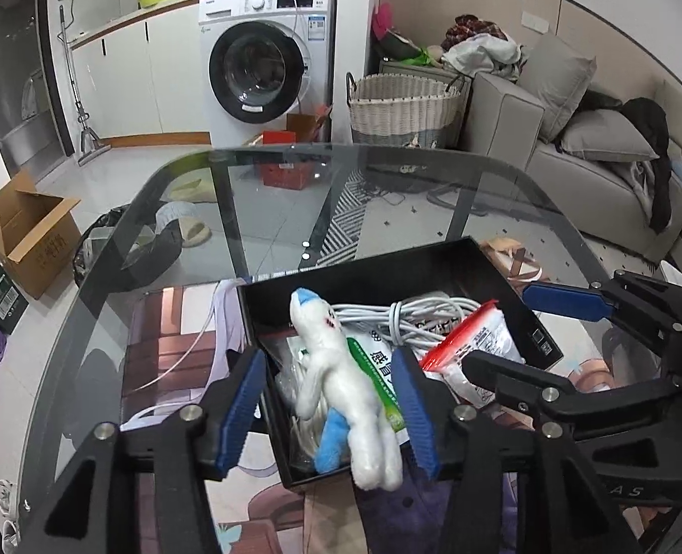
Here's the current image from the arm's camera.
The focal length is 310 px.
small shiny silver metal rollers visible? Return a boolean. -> False
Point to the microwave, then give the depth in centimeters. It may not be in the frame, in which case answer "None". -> None
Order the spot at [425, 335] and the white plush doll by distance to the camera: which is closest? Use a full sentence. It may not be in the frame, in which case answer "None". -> Comparing how far the spot at [425, 335] and the white plush doll are from the camera, the nearer is the white plush doll.
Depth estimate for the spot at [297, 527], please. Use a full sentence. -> Measured from the camera, the spot at [297, 527] is 14.3 cm away.
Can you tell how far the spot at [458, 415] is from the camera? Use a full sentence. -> Relative to the camera, the spot at [458, 415] sits at a depth of 7.4 cm.
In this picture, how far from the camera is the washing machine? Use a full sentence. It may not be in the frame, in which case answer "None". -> The camera sees the washing machine at a depth of 113.7 cm.
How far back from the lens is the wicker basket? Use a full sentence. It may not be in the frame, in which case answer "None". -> Seen from the camera, the wicker basket lies at a depth of 92.2 cm.
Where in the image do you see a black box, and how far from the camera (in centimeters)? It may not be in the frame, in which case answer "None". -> [380, 266], 20.6 cm
